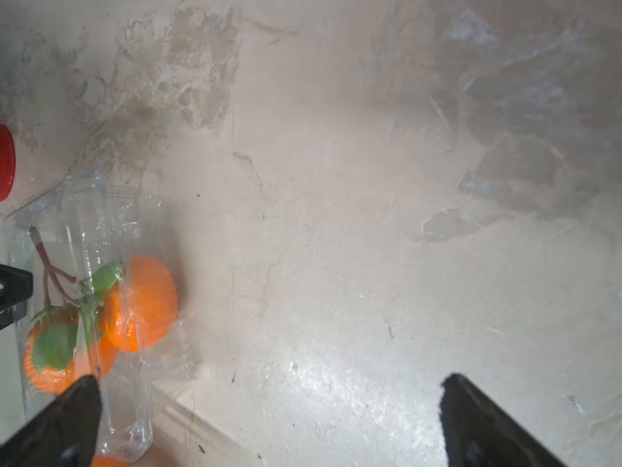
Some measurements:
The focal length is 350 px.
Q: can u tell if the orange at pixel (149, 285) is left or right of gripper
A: Left
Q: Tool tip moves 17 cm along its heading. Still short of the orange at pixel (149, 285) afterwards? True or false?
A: False
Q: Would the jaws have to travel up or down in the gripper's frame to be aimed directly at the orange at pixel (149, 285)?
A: Down
